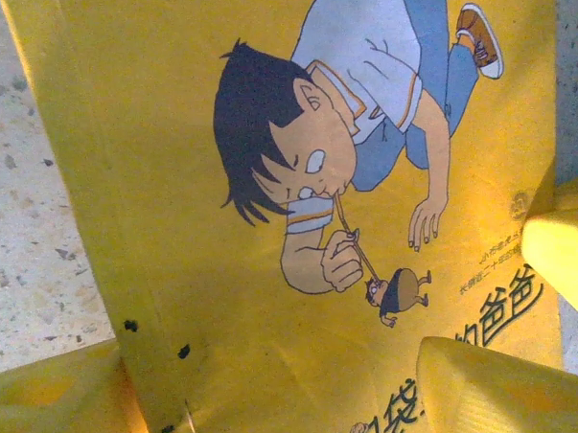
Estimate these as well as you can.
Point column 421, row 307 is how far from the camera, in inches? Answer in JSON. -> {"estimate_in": 4.2}
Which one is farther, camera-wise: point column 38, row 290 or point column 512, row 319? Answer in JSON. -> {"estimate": "point column 512, row 319"}
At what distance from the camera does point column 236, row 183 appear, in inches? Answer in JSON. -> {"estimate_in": 3.0}
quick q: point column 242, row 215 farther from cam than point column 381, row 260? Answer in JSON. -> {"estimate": false}
